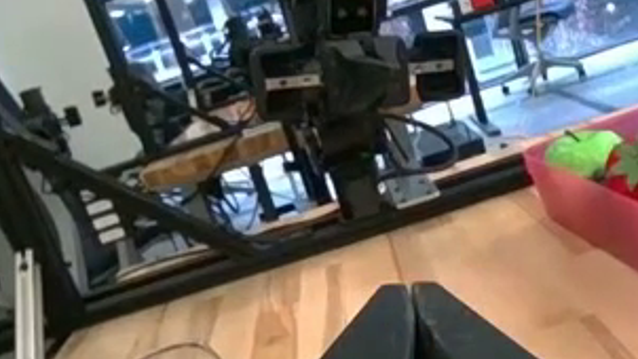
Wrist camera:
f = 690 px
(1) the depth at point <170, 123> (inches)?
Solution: 94
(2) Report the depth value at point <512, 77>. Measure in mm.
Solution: 5078
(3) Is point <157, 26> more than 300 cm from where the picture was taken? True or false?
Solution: true
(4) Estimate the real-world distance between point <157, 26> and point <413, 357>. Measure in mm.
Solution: 5096
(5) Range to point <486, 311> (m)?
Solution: 0.52
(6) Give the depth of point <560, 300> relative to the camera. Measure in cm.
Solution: 49
